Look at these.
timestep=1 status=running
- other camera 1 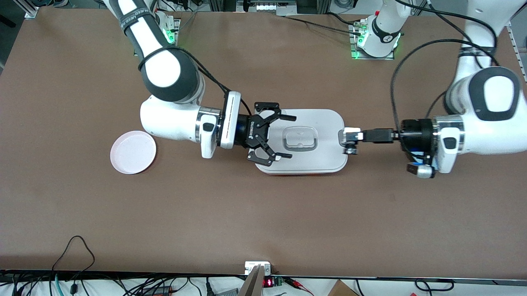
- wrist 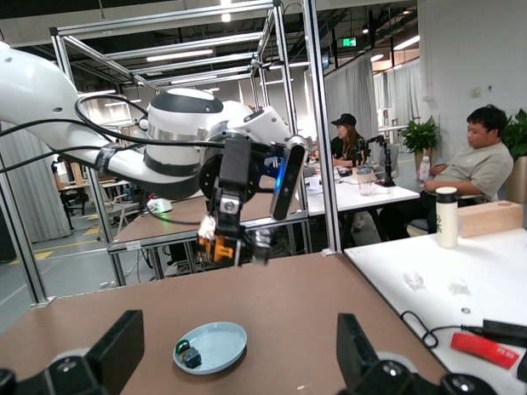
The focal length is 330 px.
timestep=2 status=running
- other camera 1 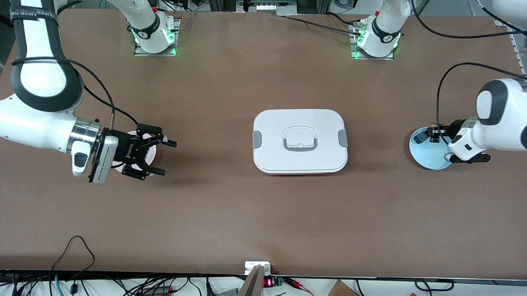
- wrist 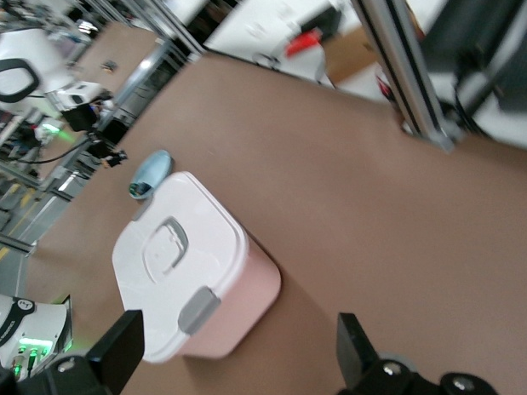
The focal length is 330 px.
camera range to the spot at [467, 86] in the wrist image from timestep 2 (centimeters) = 53.8
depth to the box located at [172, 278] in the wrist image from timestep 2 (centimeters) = 50.4
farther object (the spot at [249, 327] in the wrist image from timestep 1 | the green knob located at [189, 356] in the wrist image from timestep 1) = spot at [249, 327] in the wrist image from timestep 1
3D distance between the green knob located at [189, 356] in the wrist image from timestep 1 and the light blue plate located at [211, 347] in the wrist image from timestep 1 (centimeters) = 6.4
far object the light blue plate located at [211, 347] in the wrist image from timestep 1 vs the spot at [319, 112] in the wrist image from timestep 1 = spot at [319, 112] in the wrist image from timestep 1
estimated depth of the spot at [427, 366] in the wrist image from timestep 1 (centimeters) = 66.7
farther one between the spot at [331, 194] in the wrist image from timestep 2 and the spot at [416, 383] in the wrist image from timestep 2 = spot at [331, 194] in the wrist image from timestep 2
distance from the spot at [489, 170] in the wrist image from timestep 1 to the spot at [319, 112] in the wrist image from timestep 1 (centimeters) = 176.9
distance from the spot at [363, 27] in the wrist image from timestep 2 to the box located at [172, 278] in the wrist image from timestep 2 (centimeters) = 44.3
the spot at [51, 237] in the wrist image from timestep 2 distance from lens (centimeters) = 137.8
